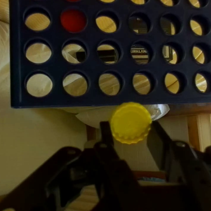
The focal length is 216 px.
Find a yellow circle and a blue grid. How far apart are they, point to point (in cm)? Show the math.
Yellow circle: at (131, 123), depth ~ 16.5 cm
Blue grid: at (125, 53), depth ~ 21.6 cm
Difference in the image plane ~ 6.7 cm
Depth difference = 21.6 - 16.5 = 5.1 cm
Total distance = sqrt(difference in the image plane**2 + depth difference**2) = sqrt(6.7**2 + 5.1**2) = 8.4 cm
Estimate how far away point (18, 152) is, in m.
1.64
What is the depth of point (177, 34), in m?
0.22
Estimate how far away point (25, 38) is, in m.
0.20
